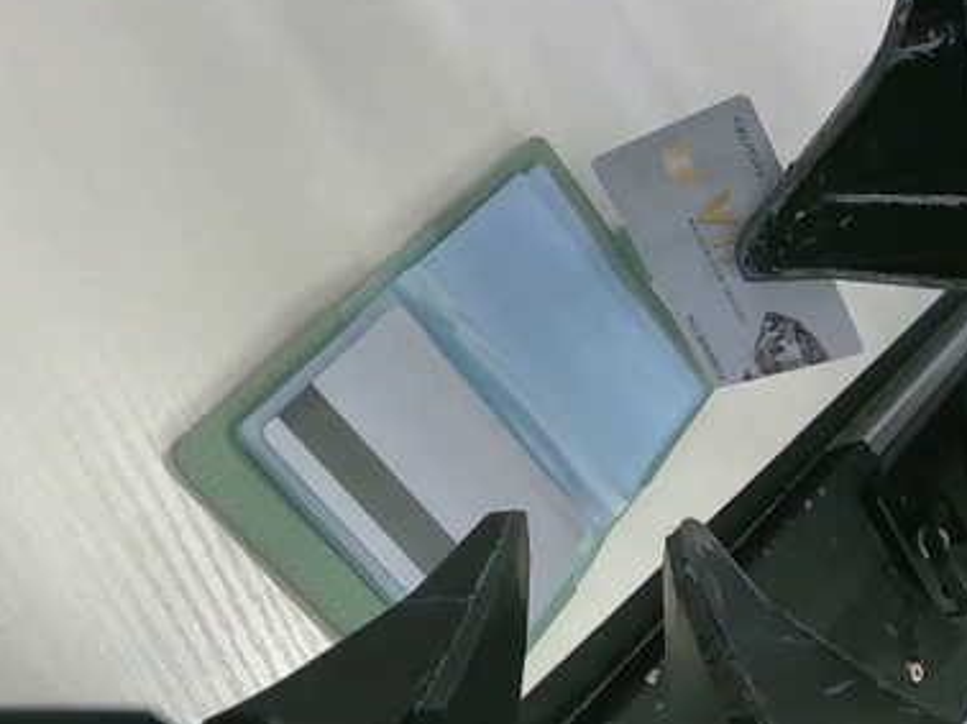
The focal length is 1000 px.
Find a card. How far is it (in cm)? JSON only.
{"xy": [681, 185], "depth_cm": 28.9}
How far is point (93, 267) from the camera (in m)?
0.230
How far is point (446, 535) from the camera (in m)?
0.263
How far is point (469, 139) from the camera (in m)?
0.310
